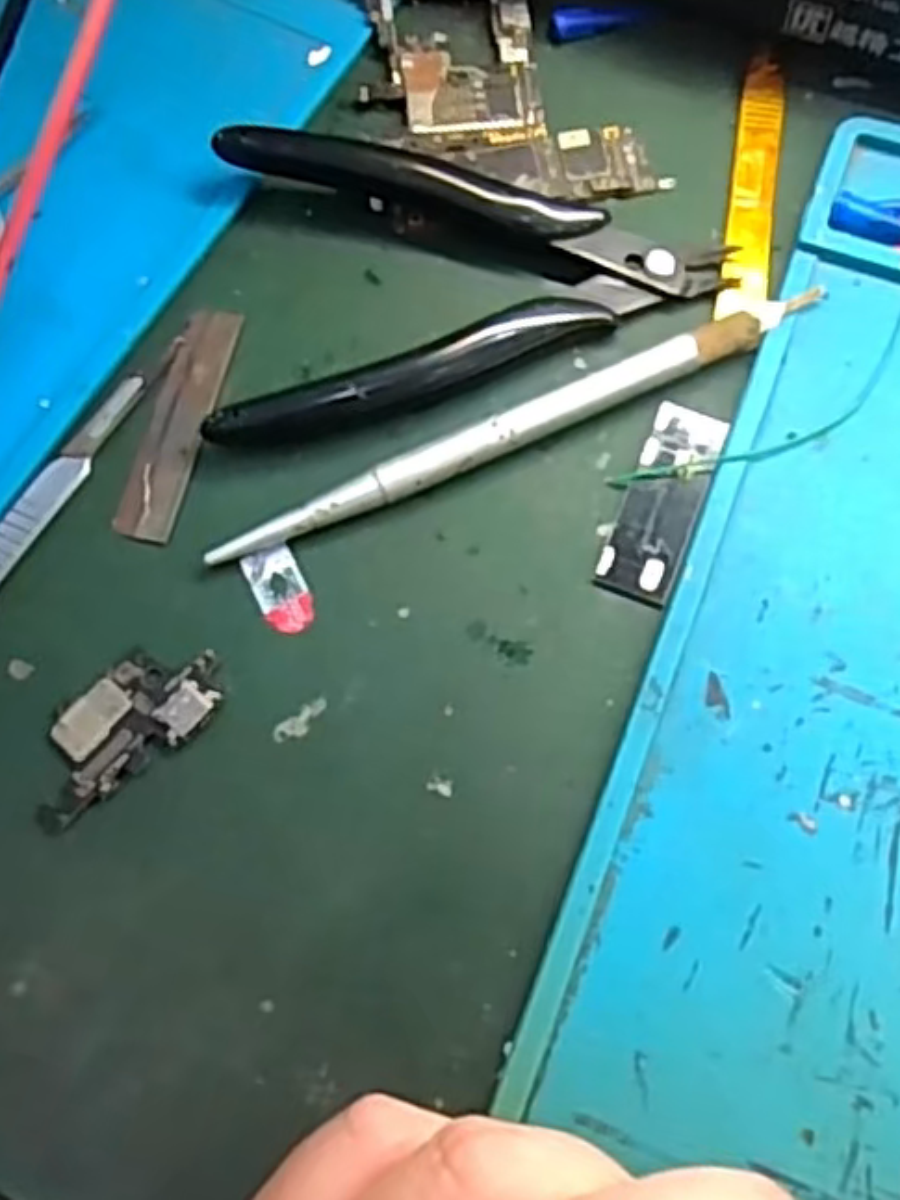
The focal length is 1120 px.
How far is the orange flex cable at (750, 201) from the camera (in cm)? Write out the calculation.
Edge pixels: (768, 56), (741, 307)
Actual span ≈ 6.1 cm
Span in the image = √((768 - 741)² + (307 - 56)²) = 252 px
Distance = focal length · actual span / span in the image = 1120 · 6.1 / 252 = 27.1 cm
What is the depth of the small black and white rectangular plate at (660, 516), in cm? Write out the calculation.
Edge pixels: (688, 407), (619, 593)
Actual span ≈ 4.2 cm
Span in the image = √((688 - 619)² + (593 - 407)²) = 198 px
Distance = focal length · actual span / span in the image = 1120 · 4.2 / 198 = 23.8 cm
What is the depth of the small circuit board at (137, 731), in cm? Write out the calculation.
Edge pixels: (38, 813), (220, 685)
Actual span ≈ 4.4 cm
Span in the image = √((220 - 38)² + (813 - 685)²) = 223 px
Distance = focal length · actual span / span in the image = 1120 · 4.4 / 223 = 22.1 cm
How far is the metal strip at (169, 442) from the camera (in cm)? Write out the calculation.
Edge pixels: (214, 310), (140, 542)
Actual span ≈ 5.4 cm
Span in the image = √((214 - 140)² + (542 - 310)²) = 244 px
Distance = focal length · actual span / span in the image = 1120 · 5.4 / 244 = 24.8 cm
